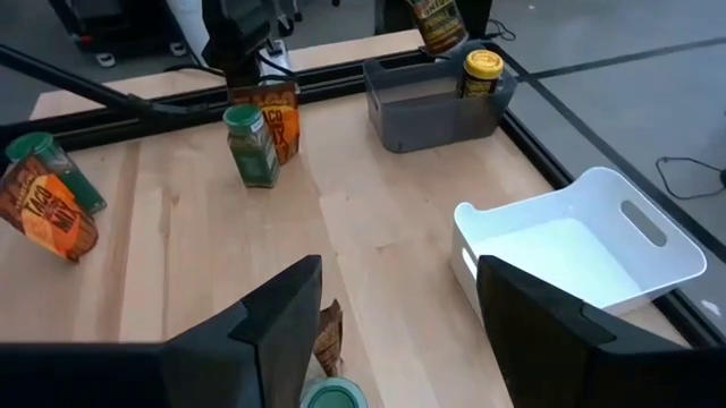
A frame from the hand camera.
Test: the yellow-lidded jar seen at (484, 62) width greater than 0.09 m? -> No
Depth estimate for the white tray seen at (616, 258), please. Measure in m. -> 0.405 m
Need depth of the green-lidded jar seen at (36, 142) from the camera. Measure in m. -> 0.401 m
Give the depth of the yellow-lidded jar seen at (484, 62) relative to the camera. Measure in m. -> 0.478 m
